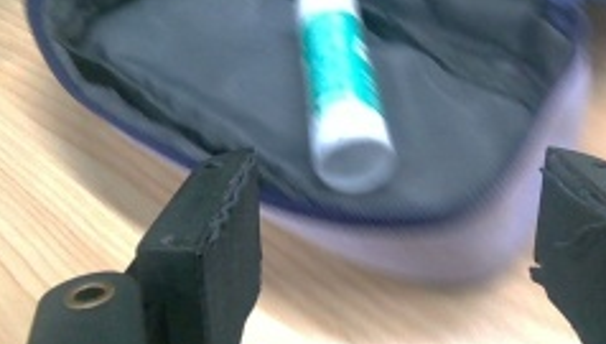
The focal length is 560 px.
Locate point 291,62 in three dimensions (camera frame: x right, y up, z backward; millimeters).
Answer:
(-4, 46, -234)

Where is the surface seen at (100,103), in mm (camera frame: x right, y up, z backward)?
(-68, 23, -193)

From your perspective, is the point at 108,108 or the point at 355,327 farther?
the point at 108,108

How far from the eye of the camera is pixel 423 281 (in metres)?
0.168

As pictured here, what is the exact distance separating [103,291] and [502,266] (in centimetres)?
13.1

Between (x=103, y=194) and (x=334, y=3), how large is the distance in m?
0.114

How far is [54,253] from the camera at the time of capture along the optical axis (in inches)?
7.76

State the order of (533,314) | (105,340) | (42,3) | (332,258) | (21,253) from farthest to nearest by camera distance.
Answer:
(42,3)
(21,253)
(332,258)
(533,314)
(105,340)

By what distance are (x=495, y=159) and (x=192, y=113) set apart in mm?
114

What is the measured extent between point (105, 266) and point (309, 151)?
0.078m

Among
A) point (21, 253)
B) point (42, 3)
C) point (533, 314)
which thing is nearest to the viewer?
point (533, 314)

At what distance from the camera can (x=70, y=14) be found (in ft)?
0.819

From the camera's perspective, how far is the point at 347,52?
7.68 inches

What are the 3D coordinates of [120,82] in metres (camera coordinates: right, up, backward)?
(-0.071, 0.035, -0.225)

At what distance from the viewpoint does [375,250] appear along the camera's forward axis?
0.576 ft

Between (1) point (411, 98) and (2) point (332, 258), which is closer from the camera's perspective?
(2) point (332, 258)

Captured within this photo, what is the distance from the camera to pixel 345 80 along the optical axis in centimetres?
18.3

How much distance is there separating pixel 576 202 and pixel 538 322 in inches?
3.43

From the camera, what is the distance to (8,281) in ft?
0.632

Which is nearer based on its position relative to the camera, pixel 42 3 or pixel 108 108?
pixel 108 108

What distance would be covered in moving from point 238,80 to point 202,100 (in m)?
0.018

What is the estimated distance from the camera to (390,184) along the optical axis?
18.0cm

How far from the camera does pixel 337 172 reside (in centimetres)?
17.5
